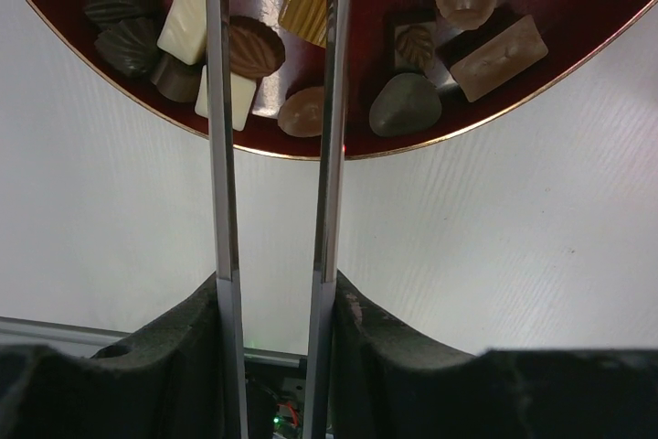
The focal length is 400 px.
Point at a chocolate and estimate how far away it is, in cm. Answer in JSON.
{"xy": [300, 118], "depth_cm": 20.1}
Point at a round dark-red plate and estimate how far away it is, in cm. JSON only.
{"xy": [579, 23], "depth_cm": 16.5}
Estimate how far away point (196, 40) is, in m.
0.186
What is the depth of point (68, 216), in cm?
28.9
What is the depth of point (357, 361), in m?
0.074
